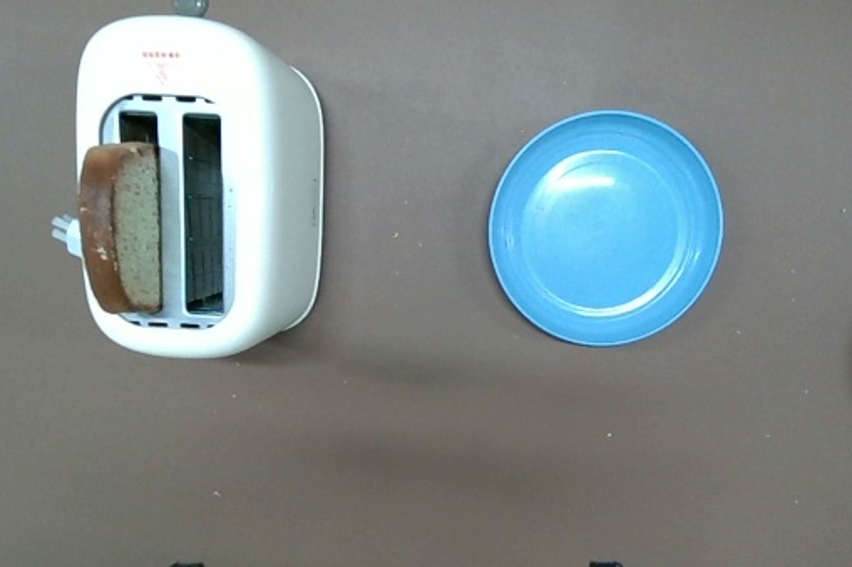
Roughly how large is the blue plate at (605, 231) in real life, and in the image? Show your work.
Actual span ≈ 19.6 cm
Edges: (521, 312), (689, 144)
Apparent span = √((689 - 521)² + (312 - 144)²) = 238 px
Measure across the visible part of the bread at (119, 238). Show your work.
Actual span ≈ 9.8 cm
Edges: (118, 144), (121, 312)
Apparent span = √((121 - 118)² + (312 - 144)²) = 168 px
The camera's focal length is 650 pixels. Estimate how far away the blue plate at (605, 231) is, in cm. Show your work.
Depth = focal length · actual span / apparent span = 650 · 19.6 / 238 = 53.5 cm
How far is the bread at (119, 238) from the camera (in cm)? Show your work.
Depth = focal length · actual span / apparent span = 650 · 9.8 / 168 = 37.9 cm
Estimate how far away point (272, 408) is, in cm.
60.9
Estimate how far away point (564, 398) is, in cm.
59.9
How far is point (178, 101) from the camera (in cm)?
41.1
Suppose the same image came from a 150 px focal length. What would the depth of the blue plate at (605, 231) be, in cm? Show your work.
Depth = focal length · actual span / apparent span = 150 · 19.6 / 238 = 12.4 cm
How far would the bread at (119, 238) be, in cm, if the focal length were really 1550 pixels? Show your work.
Depth = focal length · actual span / apparent span = 1550 · 9.8 / 168 = 90.4 cm
